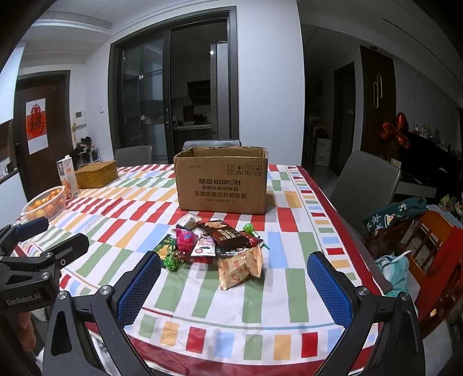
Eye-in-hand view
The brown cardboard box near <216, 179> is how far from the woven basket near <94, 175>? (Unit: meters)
0.678
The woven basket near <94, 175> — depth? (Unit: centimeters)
66.5
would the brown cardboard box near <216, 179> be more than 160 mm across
Yes
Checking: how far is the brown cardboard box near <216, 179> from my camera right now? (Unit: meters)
0.434
